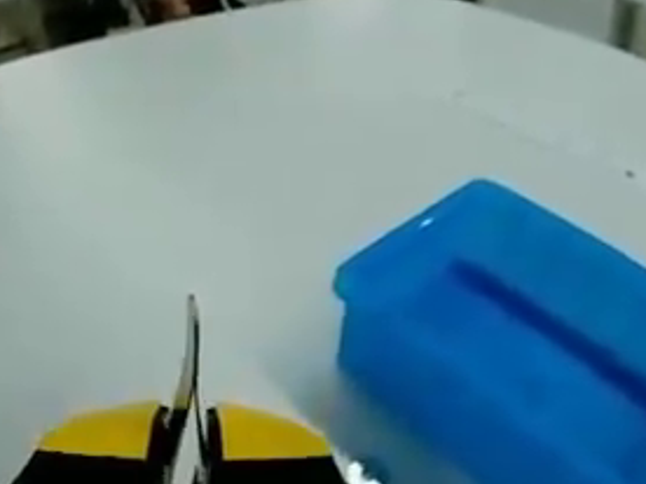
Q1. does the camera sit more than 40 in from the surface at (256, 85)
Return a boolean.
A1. False

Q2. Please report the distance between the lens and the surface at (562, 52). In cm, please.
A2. 69.3 cm.

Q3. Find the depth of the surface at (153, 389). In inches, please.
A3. 7.9 in.

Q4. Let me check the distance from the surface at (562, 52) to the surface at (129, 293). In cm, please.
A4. 74.0 cm.

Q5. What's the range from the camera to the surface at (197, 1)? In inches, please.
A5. 77.7 in.

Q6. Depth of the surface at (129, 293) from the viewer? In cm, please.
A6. 24.2 cm.

